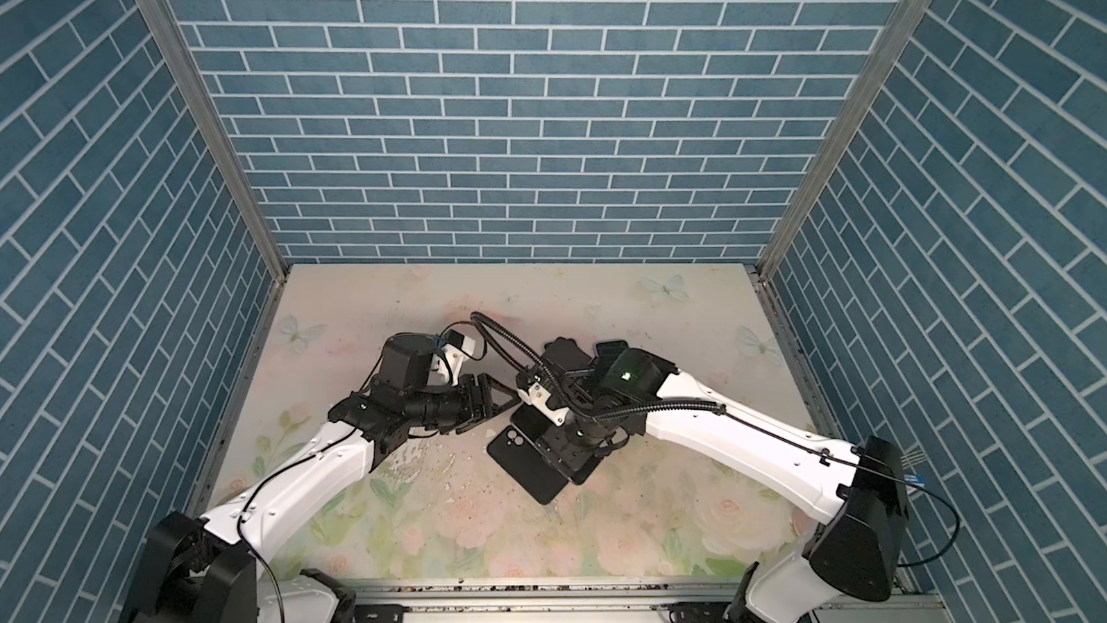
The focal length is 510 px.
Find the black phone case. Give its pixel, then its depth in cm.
(528, 464), 92.6 cm
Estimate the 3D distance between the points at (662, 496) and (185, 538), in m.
0.730
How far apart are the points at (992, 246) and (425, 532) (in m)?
0.931
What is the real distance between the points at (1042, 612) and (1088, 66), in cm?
65.4
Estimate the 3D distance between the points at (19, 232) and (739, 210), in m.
1.228
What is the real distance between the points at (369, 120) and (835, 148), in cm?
91.6
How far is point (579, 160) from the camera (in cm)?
104.9
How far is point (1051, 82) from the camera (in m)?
0.619
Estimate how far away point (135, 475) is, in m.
0.778
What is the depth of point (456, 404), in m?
0.712
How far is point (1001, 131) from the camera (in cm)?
68.0
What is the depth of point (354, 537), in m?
0.842
